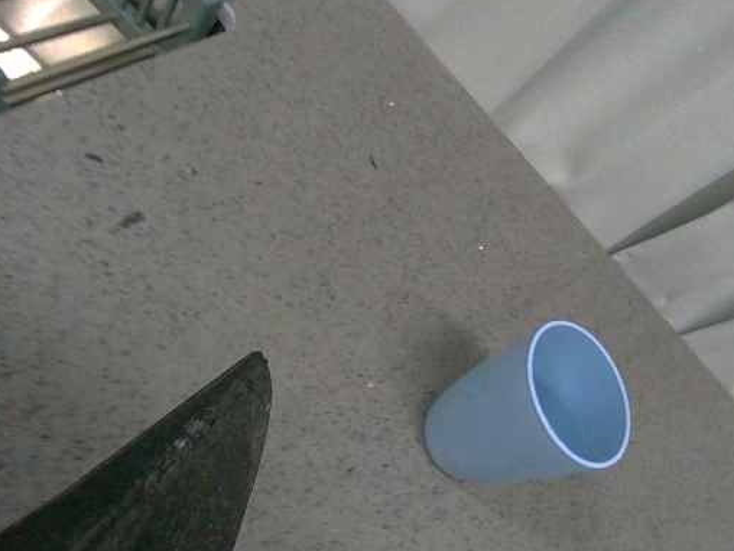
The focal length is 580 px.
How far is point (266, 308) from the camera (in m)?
0.317
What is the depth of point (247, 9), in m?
0.415
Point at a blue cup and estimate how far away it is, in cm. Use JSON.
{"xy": [539, 411], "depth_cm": 27.0}
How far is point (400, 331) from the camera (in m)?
0.374
